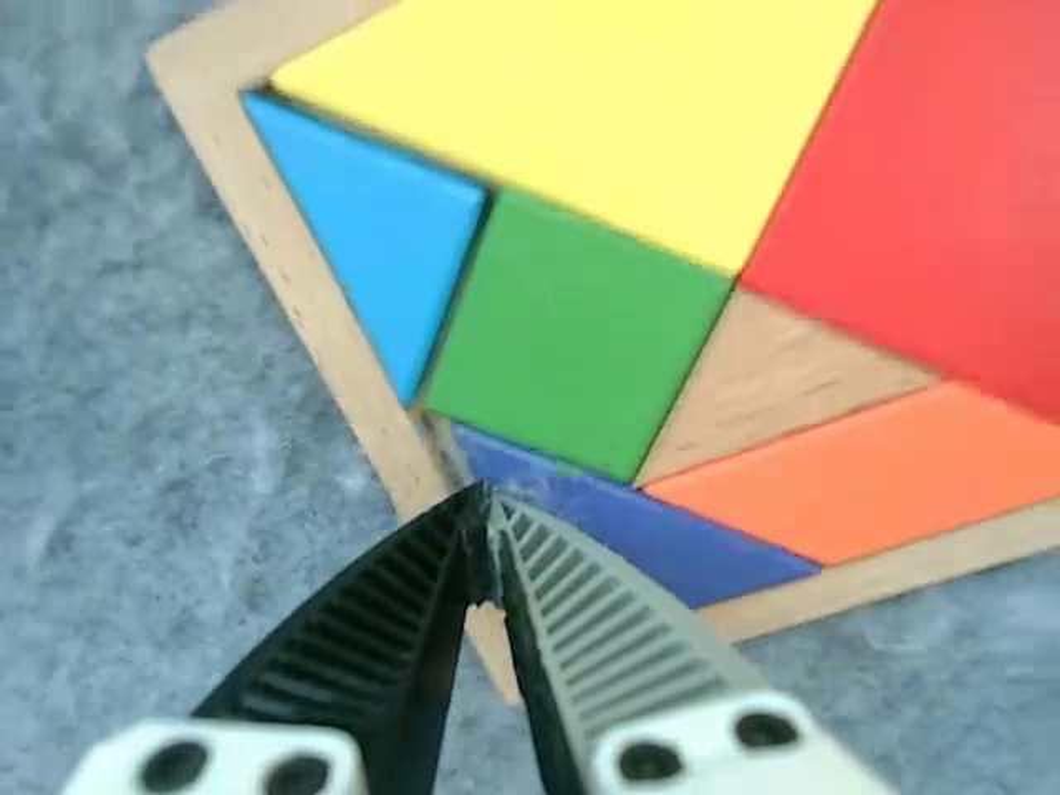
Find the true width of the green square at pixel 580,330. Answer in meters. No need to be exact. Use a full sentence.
From the image, the width of the green square at pixel 580,330 is estimated at 0.04 m.
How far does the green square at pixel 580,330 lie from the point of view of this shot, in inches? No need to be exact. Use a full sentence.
Along the camera's viewing axis, the green square at pixel 580,330 is 4 in out.
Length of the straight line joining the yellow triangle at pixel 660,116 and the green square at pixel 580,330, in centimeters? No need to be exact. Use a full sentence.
The straight-line distance between the yellow triangle at pixel 660,116 and the green square at pixel 580,330 is 3 cm.
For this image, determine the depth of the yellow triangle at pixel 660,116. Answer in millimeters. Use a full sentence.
In this image, the depth of the yellow triangle at pixel 660,116 is roughly 100 mm.
